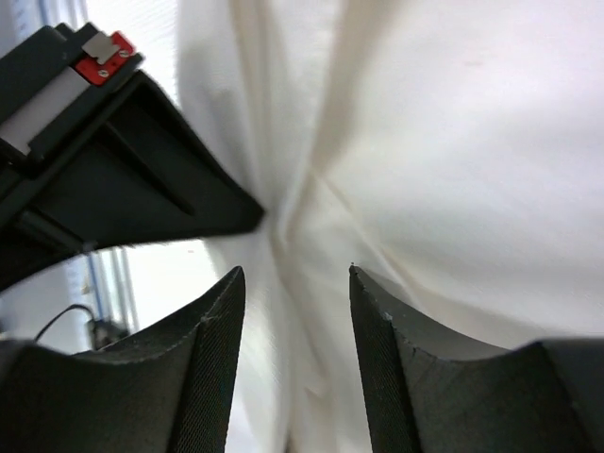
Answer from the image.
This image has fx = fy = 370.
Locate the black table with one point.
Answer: Not visible.
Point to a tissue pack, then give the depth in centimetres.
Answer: Not visible.
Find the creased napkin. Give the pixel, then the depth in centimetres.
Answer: (453, 142), 12 cm
